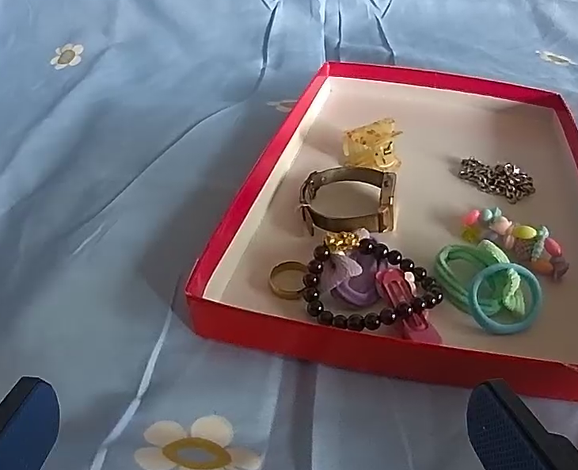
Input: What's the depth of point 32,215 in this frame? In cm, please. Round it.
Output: 32 cm.
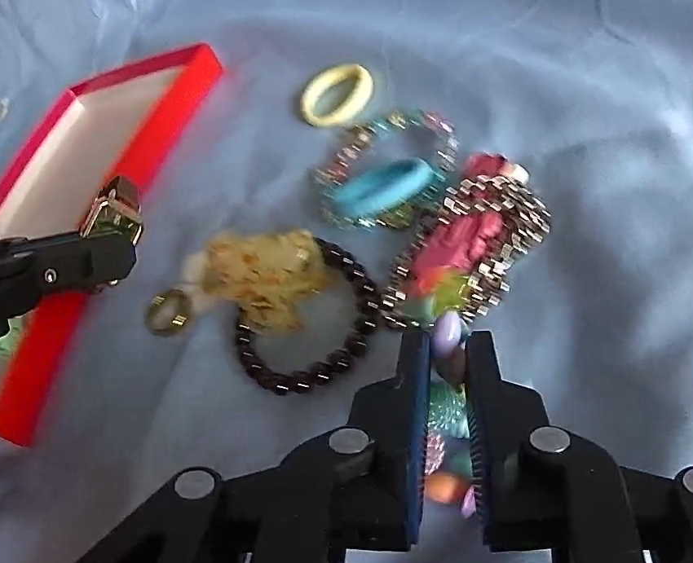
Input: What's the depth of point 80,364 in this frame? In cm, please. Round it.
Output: 23 cm.
